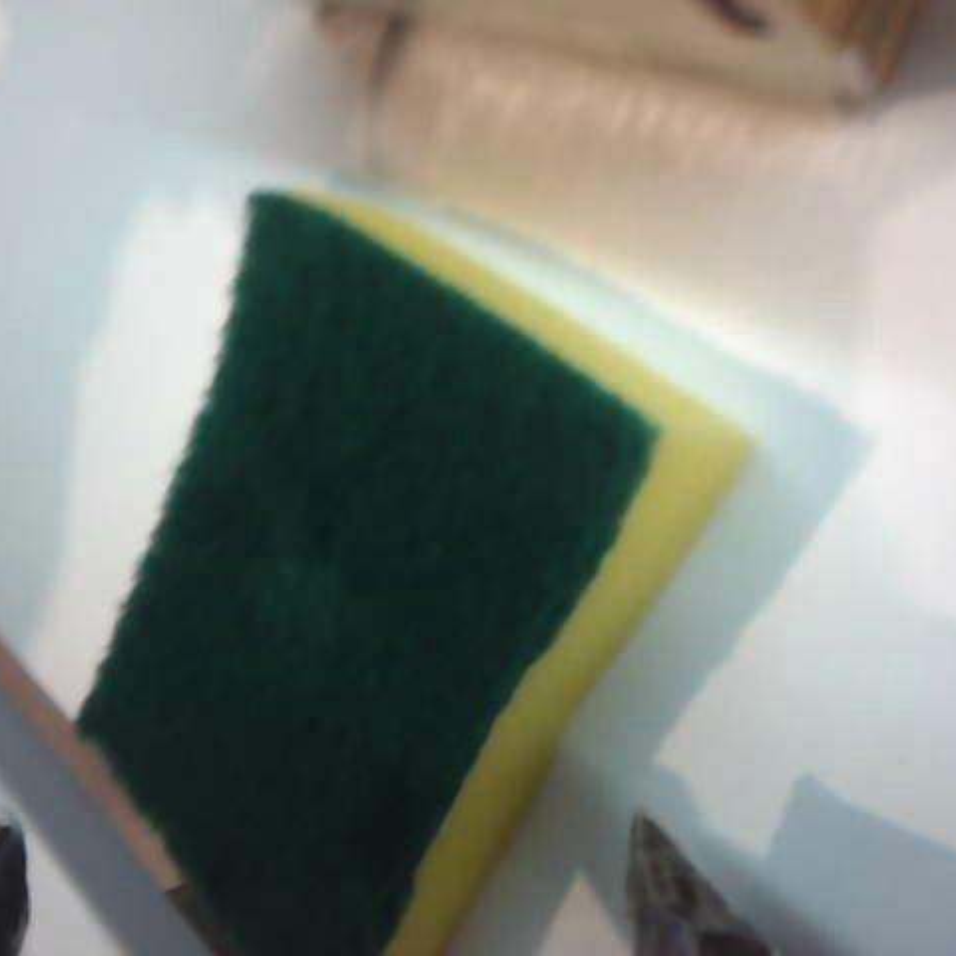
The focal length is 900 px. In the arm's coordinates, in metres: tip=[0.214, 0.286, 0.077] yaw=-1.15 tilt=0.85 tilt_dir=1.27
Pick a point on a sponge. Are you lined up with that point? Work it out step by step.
Sponge: pixel (331, 797)
Where the gripper would land if lowered straight down: (467, 771)
Gap right in the image ≈ -0.023 m
Gap up in the image ≈ -0.009 m
Image right, in the arm's axes = (cos(yaw), sin(yaw)) = (cos(-1.15), sin(-1.15)) = (0.408, -0.913)
Image up, in the arm's axes = (-sin(yaw), cos(yaw)) = (0.913, 0.408)
Move = gap right × image right + gap up × image up = -0.023 × (0.408, -0.913) + (-0.009) × (0.913, 0.408) = (-0.018, 0.017) m
Goal = tip + move = (0.214, 0.286) + (-0.018, 0.017) = (0.196, 0.303) m
Distance to move = √((-0.018)² + 0.017²) = 0.025 m
Lined up (within 0.02 m)? 0.025 ≥ 0.02, so no
